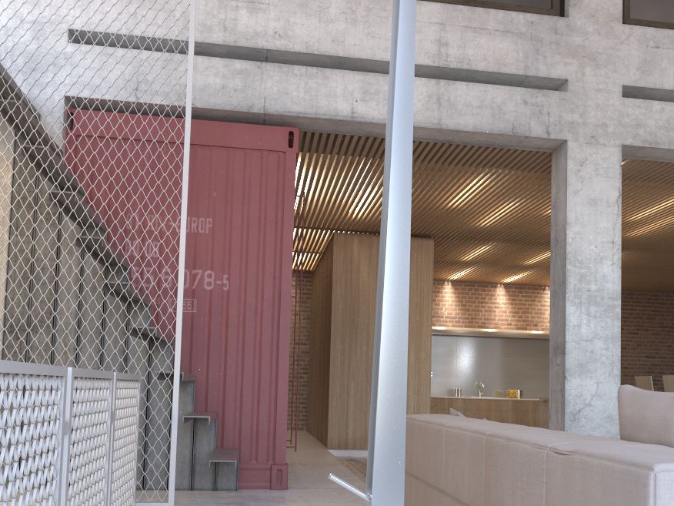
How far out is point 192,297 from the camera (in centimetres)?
568

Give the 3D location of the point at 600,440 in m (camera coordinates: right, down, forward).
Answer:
(0.95, 0.67, 2.33)

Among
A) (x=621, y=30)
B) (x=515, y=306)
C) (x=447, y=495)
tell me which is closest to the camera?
(x=447, y=495)

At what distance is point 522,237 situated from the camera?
1001 cm

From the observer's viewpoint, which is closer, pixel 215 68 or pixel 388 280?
pixel 388 280

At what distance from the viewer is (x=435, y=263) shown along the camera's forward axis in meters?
12.3

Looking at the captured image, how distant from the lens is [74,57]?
19.1ft

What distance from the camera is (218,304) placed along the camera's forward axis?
569 centimetres

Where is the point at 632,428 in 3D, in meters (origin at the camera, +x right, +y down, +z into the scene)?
(1.05, 0.61, 2.30)

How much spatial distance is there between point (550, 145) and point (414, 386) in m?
4.38

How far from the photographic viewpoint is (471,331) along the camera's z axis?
1325cm

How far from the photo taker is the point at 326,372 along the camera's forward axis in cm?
1006

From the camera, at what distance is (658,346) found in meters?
14.4

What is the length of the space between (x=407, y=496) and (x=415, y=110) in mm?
3393

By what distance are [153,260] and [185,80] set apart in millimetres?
1521

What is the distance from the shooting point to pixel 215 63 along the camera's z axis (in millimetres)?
5970

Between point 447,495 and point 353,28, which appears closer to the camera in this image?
point 447,495

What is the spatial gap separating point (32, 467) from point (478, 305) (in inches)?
489

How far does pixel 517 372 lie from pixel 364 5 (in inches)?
360

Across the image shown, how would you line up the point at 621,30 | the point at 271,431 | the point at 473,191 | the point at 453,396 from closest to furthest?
the point at 271,431 < the point at 621,30 < the point at 473,191 < the point at 453,396

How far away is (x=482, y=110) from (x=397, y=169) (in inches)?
178

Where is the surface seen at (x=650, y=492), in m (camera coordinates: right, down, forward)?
(0.79, 0.60, 1.62)

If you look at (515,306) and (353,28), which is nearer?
(353,28)
